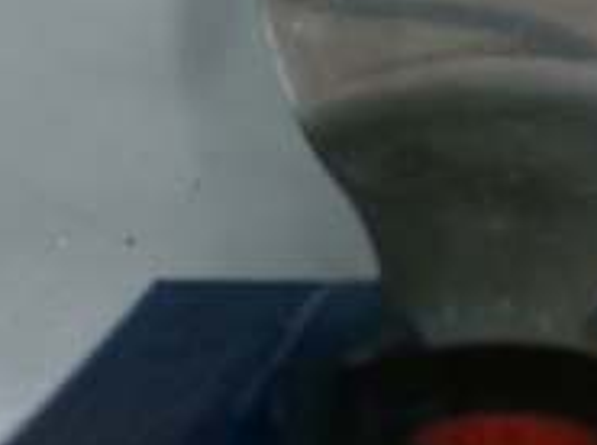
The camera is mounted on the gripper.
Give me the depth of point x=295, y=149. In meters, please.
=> Point x=295, y=149 has a depth from the camera of 0.130 m.
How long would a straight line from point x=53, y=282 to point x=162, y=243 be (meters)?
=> A string stretched from point x=53, y=282 to point x=162, y=243 would measure 0.014 m.
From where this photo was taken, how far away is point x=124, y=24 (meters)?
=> Point x=124, y=24 sits 0.136 m from the camera.
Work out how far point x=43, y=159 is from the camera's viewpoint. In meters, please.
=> The z-distance from the camera to point x=43, y=159 is 0.132 m.
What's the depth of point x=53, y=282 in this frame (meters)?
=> The z-distance from the camera to point x=53, y=282 is 0.127 m.
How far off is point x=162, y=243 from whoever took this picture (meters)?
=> The distance between the lens and point x=162, y=243 is 0.128 m.
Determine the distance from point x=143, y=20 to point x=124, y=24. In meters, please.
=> The vector from point x=143, y=20 to point x=124, y=24 has a length of 0.003 m.
